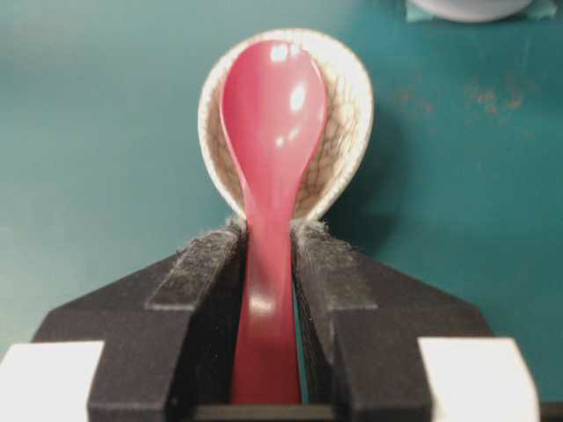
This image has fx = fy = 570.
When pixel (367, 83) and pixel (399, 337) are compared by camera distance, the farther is pixel (367, 83).
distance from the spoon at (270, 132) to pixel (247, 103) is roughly 1.5cm
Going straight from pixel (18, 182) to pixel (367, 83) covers 13.7cm.
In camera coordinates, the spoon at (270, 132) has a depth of 19.0cm.
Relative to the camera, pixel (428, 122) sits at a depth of 22.0cm.
